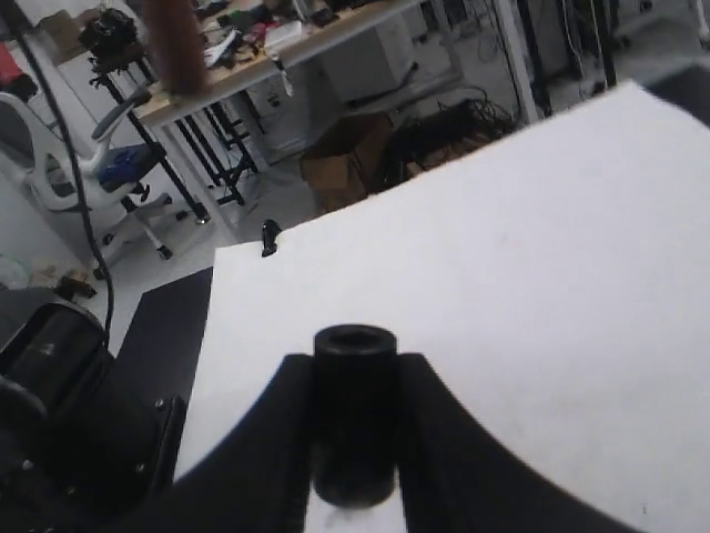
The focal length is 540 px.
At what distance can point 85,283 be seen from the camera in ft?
9.872

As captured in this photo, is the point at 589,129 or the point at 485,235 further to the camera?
the point at 589,129

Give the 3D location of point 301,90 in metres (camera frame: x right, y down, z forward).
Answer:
(-0.396, -1.104, 3.971)

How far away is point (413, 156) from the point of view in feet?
7.003

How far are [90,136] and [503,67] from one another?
2.105 metres

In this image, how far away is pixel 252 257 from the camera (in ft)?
2.499

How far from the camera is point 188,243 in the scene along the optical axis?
2850mm

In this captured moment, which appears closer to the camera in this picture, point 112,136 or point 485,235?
point 485,235

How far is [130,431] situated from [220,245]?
2.236 metres

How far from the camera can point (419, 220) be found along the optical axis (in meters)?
0.667

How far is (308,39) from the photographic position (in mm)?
1732

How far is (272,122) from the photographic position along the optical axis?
12.226 feet

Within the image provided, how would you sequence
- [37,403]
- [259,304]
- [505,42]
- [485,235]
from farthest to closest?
1. [505,42]
2. [259,304]
3. [485,235]
4. [37,403]

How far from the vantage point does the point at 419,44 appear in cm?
363.6

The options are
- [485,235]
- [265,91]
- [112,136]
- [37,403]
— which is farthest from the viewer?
[265,91]

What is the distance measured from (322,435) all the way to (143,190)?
3.071 metres

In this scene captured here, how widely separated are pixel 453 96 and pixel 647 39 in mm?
911

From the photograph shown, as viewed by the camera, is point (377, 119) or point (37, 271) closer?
point (377, 119)

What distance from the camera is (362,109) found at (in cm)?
326.5

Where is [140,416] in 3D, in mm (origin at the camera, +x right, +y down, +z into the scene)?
(-203, 166, 517)

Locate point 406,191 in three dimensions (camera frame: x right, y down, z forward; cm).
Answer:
(7.0, -6.8, 73.7)

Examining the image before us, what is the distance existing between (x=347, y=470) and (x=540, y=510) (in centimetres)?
5.2

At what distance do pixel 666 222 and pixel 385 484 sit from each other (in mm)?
484
